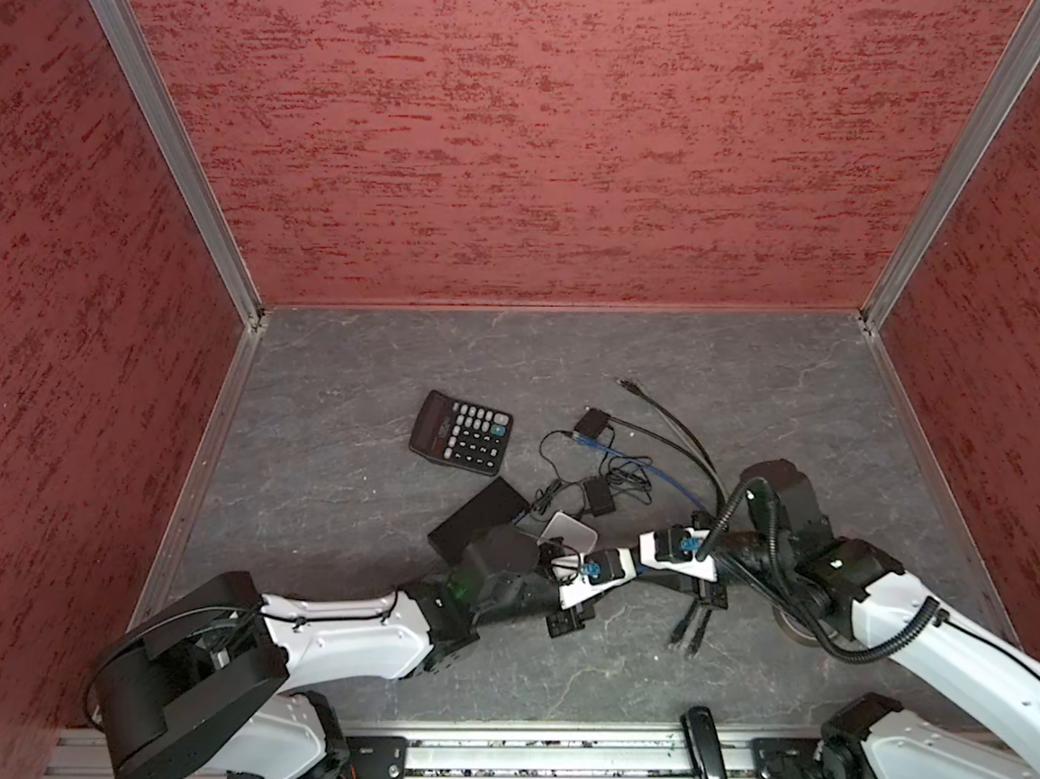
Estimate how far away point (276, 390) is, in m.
1.114
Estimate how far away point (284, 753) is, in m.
0.597
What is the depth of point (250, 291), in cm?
122.8
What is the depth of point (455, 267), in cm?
119.2
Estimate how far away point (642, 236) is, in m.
1.141
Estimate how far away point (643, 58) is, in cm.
90.0
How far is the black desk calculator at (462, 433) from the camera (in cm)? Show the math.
Endpoints: (416, 419), (508, 447)
Actual span ≈ 15.4 cm
Span in the image = √((508 − 416)² + (447 − 419)²) = 96 px
Focal length ≈ 650 px
Depth = focal length × actual span ÷ span in the image = 650 × 15.4 ÷ 96 = 104.3 cm
